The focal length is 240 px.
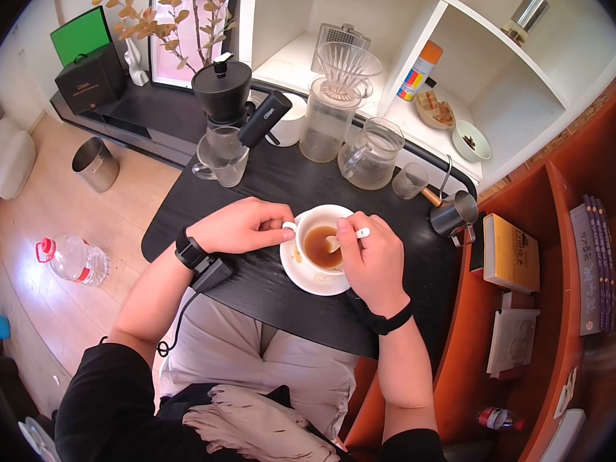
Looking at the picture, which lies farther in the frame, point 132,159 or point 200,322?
point 132,159

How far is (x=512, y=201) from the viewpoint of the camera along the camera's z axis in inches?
18.20

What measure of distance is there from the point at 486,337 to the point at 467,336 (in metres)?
0.086

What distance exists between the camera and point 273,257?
14.97 inches

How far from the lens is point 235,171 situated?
39.5cm

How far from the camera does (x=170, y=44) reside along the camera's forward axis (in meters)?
0.476

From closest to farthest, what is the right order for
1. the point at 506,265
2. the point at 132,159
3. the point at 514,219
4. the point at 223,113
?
1. the point at 223,113
2. the point at 506,265
3. the point at 514,219
4. the point at 132,159

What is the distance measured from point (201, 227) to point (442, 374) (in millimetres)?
584

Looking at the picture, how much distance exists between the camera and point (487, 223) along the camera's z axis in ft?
1.602

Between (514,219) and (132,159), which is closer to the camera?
(514,219)

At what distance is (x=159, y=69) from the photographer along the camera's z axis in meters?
0.921

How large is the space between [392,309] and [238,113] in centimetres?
37.8

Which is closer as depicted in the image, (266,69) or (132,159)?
(266,69)

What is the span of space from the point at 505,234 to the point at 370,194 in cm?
39.7

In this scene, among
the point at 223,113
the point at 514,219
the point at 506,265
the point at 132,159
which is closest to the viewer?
the point at 223,113

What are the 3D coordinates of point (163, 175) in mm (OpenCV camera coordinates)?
(-769, -290, 1061)

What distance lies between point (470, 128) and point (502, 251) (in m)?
0.345

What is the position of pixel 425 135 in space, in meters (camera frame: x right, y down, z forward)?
(0.301, -0.244, 0.519)

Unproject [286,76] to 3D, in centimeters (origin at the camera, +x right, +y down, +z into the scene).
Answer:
(-5.8, -39.0, 50.3)

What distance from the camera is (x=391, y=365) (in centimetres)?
29.7

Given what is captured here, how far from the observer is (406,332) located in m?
0.289

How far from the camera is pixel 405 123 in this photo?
0.521 metres

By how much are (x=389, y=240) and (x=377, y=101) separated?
43.6 cm
